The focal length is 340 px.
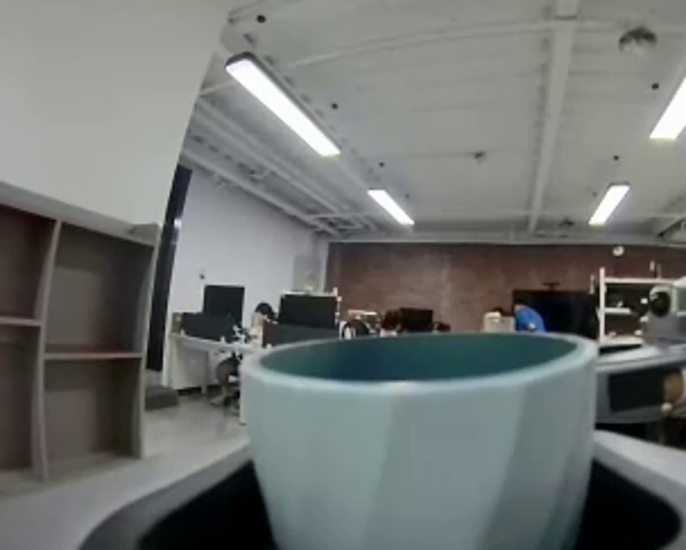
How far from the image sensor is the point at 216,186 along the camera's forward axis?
4330 mm

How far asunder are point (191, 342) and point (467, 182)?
11.947ft

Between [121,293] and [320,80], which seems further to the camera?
[320,80]

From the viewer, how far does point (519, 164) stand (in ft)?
10.55

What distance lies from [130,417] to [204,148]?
3.57 metres

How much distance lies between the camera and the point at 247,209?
4.80m

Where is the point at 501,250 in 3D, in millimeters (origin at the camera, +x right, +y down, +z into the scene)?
(2272, -369, 4560)

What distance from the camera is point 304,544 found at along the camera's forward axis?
7.7cm

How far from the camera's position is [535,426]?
0.194 feet

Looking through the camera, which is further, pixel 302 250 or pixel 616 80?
pixel 302 250

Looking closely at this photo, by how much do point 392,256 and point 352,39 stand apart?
3.47m

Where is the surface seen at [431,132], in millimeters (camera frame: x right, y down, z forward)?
(792, -1347, 2979)

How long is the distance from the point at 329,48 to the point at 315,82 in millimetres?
401

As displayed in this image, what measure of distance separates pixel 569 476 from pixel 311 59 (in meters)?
2.42

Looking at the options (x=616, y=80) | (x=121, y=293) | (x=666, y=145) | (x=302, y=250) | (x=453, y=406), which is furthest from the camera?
(x=302, y=250)

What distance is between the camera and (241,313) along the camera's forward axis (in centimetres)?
344.8

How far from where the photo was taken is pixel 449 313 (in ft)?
15.37

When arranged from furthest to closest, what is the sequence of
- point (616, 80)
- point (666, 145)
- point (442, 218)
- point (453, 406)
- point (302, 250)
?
point (302, 250) → point (442, 218) → point (666, 145) → point (616, 80) → point (453, 406)

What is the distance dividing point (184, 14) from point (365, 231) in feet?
14.53

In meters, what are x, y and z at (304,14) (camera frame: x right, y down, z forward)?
(-0.300, -1.629, 1.878)

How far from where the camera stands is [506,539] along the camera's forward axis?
0.06m

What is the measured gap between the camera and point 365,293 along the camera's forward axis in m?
5.23

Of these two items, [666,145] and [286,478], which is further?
[666,145]
